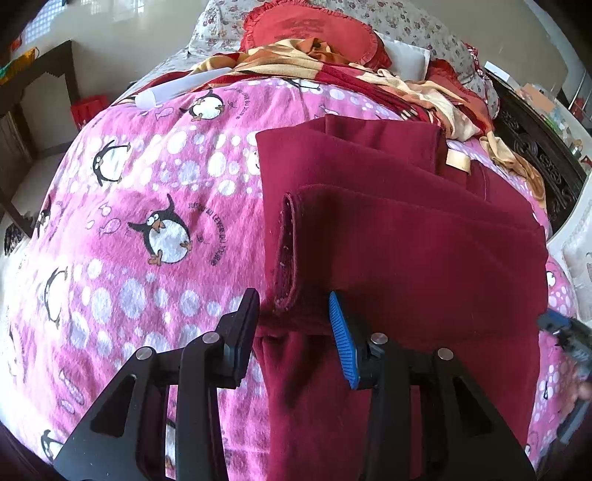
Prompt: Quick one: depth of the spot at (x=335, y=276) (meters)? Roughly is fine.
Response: The spot at (x=335, y=276) appears at a camera distance of 0.13 m.

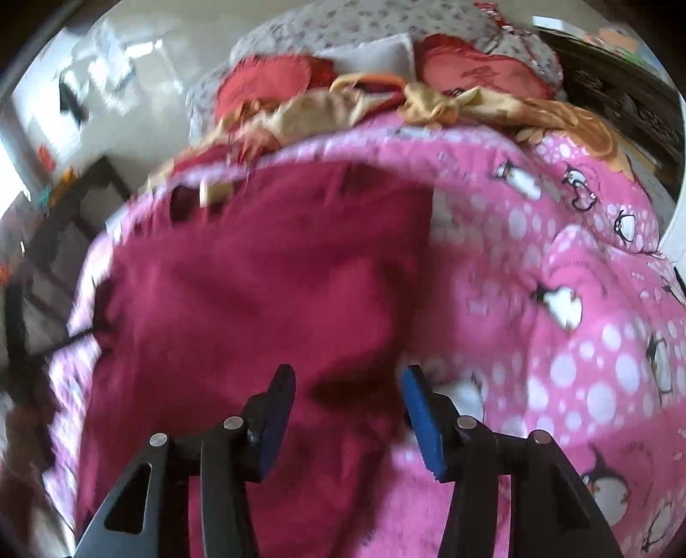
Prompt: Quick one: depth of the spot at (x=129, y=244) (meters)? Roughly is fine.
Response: The spot at (x=129, y=244) appears at a camera distance of 0.24 m.

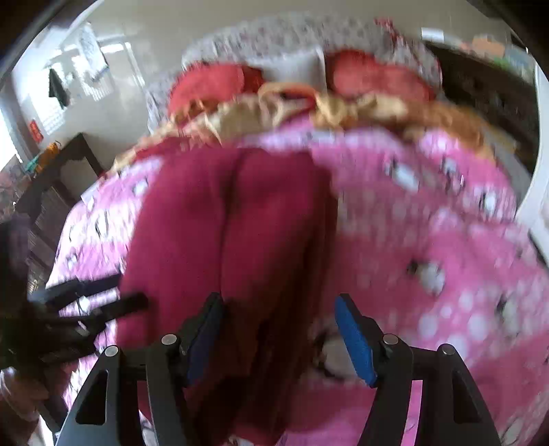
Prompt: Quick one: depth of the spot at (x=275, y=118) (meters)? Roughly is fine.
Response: The spot at (x=275, y=118) appears at a camera distance of 0.31 m.

